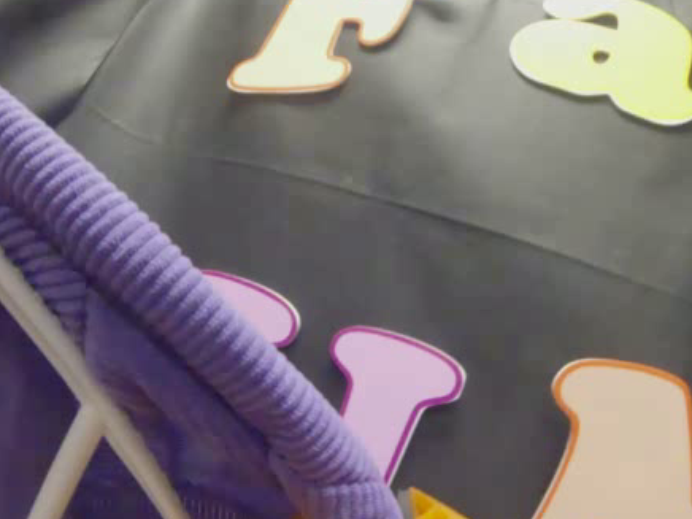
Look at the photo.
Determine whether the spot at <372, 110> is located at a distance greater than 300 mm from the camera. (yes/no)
Yes.
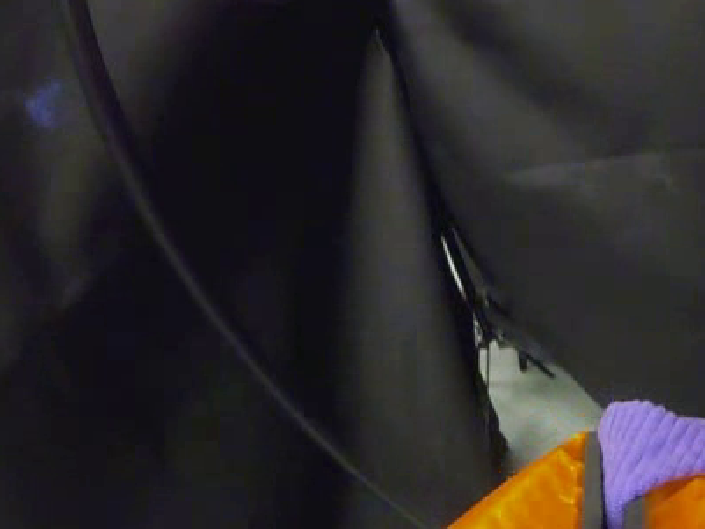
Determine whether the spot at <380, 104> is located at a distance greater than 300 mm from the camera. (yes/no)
Yes.
